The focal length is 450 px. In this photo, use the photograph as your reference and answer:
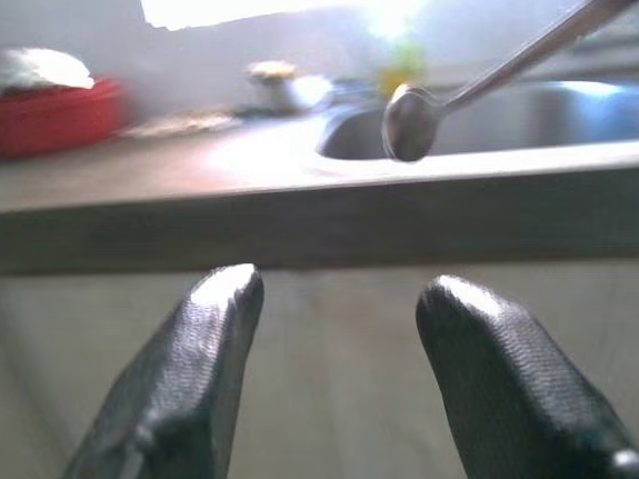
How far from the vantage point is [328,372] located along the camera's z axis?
504 mm

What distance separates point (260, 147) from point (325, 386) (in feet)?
1.02

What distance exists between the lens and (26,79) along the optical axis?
76.7 cm

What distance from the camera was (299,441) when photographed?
22.35 inches

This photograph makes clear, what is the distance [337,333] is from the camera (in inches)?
18.76

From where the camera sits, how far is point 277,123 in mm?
750

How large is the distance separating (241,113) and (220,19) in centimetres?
19.4

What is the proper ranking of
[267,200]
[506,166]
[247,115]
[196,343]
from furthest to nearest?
[247,115] > [267,200] > [506,166] > [196,343]

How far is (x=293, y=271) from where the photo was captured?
17.60 inches

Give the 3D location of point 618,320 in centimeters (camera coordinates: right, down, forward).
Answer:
(26.7, 7.3, 40.5)

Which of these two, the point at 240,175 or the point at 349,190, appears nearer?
the point at 349,190

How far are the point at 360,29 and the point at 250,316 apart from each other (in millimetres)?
864

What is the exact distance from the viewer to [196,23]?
898mm

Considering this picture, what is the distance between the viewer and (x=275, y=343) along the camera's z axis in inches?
19.73

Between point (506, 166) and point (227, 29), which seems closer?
point (506, 166)

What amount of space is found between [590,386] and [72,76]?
94.7cm

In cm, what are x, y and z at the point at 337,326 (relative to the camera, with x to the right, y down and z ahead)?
(1.8, 9.1, 47.2)

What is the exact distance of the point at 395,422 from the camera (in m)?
0.52

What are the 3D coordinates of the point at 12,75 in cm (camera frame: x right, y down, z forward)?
(-53.0, -28.4, 76.5)

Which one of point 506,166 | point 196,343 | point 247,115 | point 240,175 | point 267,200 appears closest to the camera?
point 196,343

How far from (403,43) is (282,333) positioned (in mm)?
558

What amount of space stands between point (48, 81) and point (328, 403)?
72.2cm

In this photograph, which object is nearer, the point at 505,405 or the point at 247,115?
the point at 505,405
